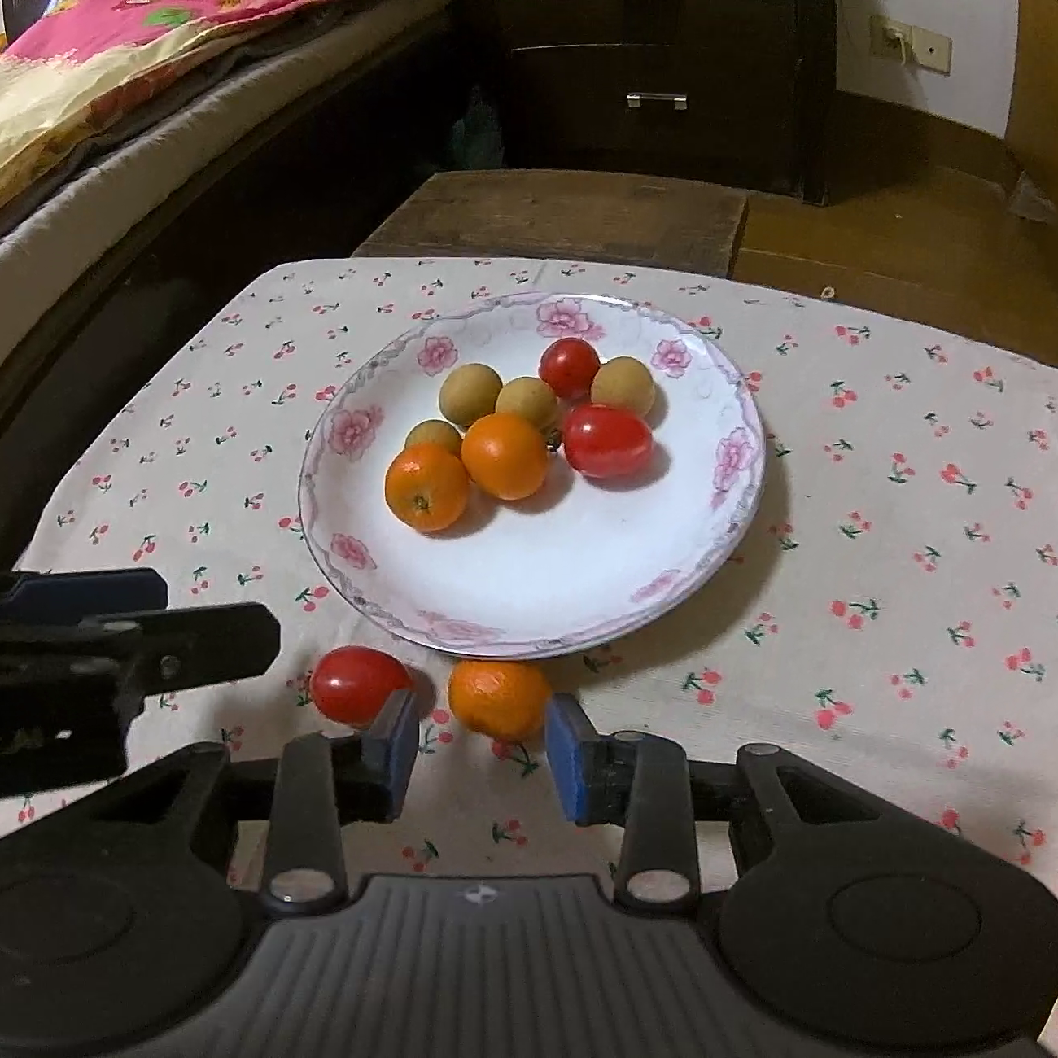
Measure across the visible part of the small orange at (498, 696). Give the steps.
True size ≈ 2.6 cm
Edges: (496, 741), (500, 661)
Size in the image = sqrt((500 - 496)^2 + (741 - 661)^2) = 80 px
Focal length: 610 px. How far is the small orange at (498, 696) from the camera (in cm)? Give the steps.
Distance = focal length * true size / size in the image = 610 * 2.6 / 80 = 19.8 cm
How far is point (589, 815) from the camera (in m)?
0.098
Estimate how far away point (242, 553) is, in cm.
27.4
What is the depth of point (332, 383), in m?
0.328
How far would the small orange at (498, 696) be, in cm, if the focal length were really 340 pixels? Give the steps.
Distance = focal length * true size / size in the image = 340 * 2.6 / 80 = 11.1 cm
